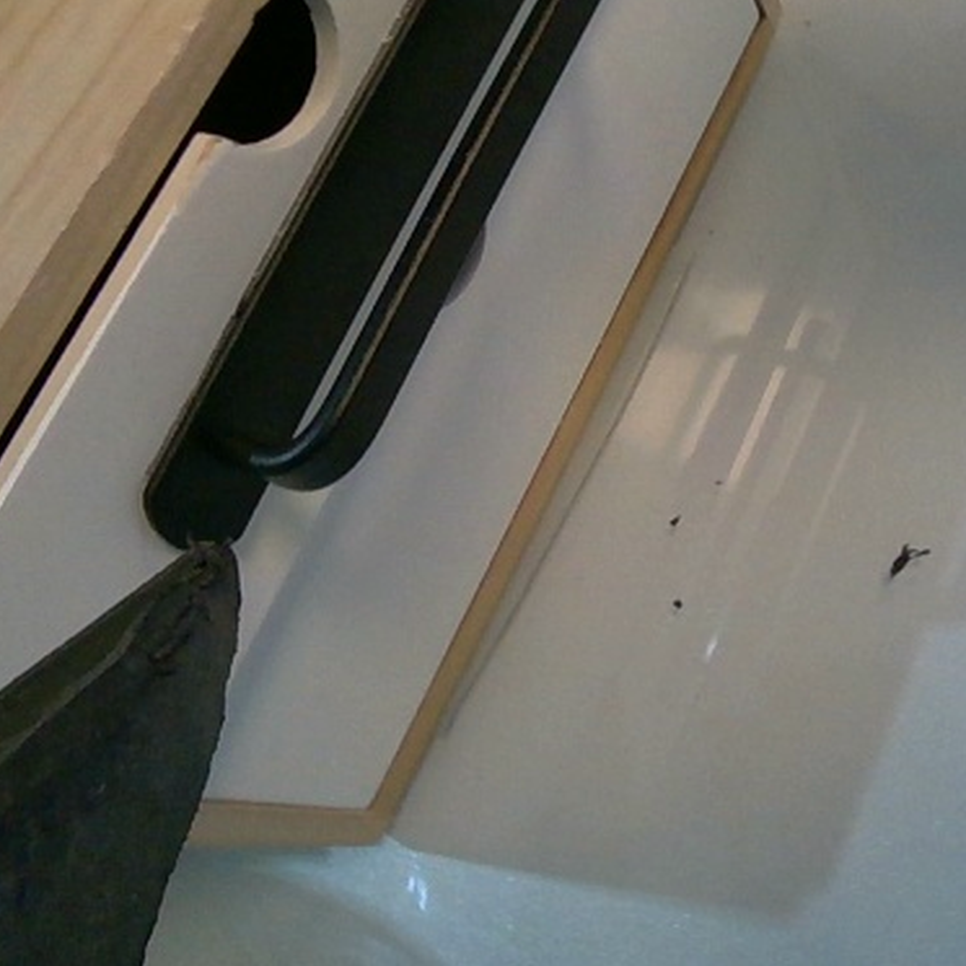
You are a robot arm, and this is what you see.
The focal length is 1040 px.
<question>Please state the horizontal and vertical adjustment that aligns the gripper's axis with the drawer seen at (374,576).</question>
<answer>Aligning the claw with the drawer seen at (374,576) in gripper coordinates takes 2.5 inches to the left and 5.2 inches down.</answer>
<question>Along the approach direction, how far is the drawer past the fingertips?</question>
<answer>The axial distance from the jaws to the drawer is 6.0 inches.</answer>
